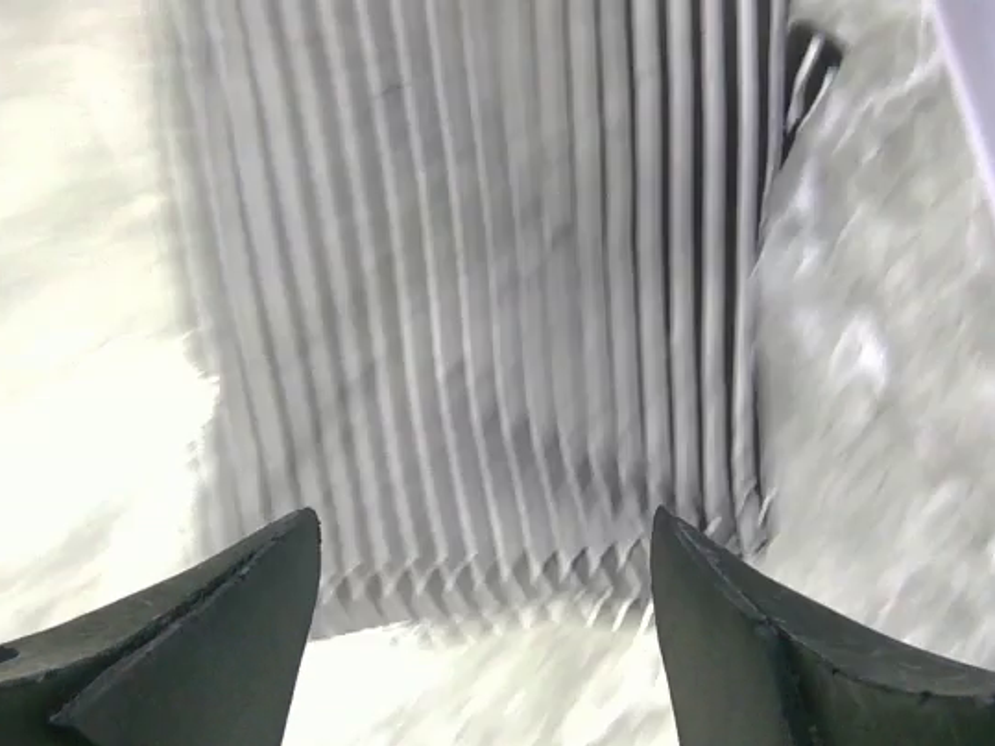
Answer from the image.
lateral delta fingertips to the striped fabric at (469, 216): left 0.8 centimetres
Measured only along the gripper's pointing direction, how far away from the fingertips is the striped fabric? 12.4 centimetres
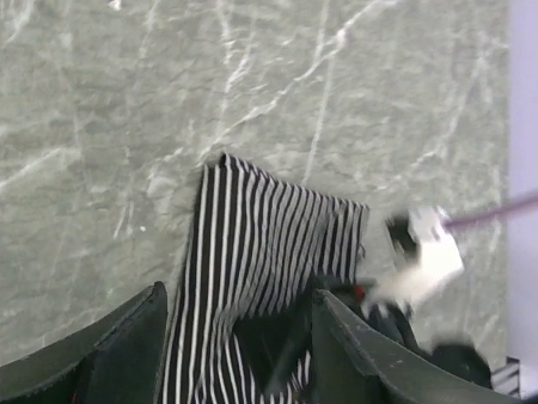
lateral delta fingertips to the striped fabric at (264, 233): right 1.1 centimetres
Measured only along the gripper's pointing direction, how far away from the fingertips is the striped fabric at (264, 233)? 18.8 centimetres
